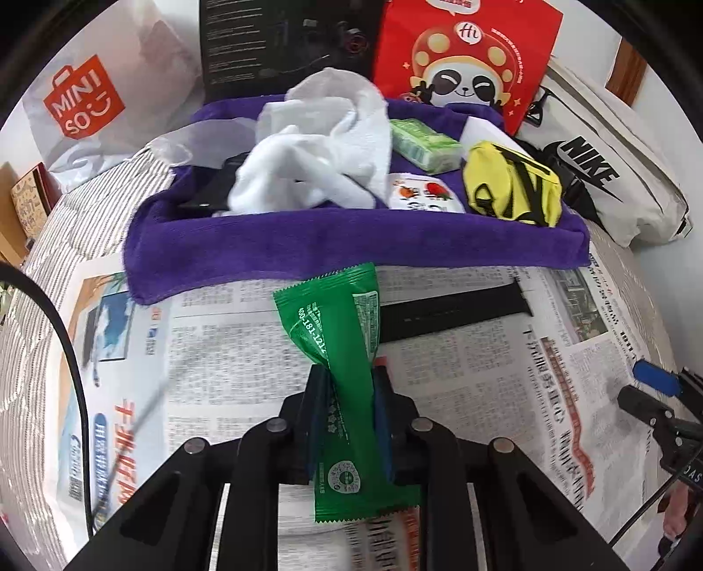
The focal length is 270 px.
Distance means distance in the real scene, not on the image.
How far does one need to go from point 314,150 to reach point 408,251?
0.264 feet

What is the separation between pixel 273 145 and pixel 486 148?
0.508ft

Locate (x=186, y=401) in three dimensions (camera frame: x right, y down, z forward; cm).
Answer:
(-8.2, 4.9, 11.3)

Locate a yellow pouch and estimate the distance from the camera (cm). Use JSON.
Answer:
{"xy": [509, 188], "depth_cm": 15.5}

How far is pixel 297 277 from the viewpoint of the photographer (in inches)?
5.90

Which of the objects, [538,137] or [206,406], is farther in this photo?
[538,137]

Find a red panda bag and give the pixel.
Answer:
[465,57]

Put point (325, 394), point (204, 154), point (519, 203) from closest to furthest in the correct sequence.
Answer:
1. point (325, 394)
2. point (204, 154)
3. point (519, 203)

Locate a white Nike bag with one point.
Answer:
[615, 167]

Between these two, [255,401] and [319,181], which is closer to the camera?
[255,401]

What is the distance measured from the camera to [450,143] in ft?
0.669

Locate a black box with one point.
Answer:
(281, 39)

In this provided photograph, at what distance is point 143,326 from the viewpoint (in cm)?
12.7

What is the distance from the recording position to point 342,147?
15.2 cm

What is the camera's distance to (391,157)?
224 mm

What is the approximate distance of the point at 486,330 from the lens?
0.151 m

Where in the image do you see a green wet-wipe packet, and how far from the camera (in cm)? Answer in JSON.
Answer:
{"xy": [335, 333], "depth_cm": 12.0}

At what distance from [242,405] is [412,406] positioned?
8.0 cm

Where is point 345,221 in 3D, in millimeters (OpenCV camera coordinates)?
(-1, -43, 133)

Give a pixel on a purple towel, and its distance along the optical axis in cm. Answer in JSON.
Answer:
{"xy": [307, 245], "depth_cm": 13.8}

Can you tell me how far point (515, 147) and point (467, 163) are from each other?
0.076 m

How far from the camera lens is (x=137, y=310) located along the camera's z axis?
13.1 cm

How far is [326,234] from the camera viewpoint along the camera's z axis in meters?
0.135
